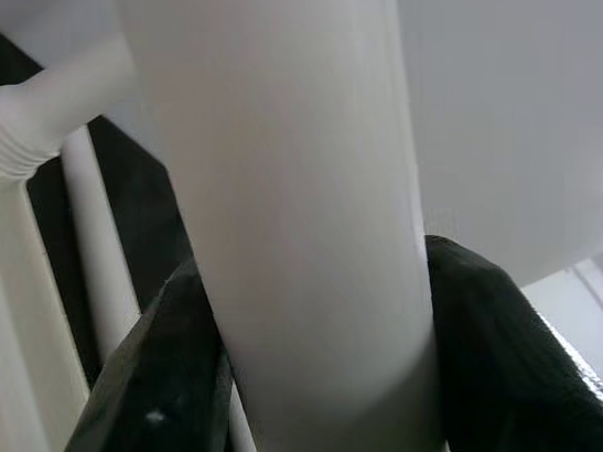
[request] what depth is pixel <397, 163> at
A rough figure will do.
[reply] 61 mm.
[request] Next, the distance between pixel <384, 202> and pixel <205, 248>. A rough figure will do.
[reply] 25 mm.
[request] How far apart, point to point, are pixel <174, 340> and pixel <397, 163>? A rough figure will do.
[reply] 39 mm.
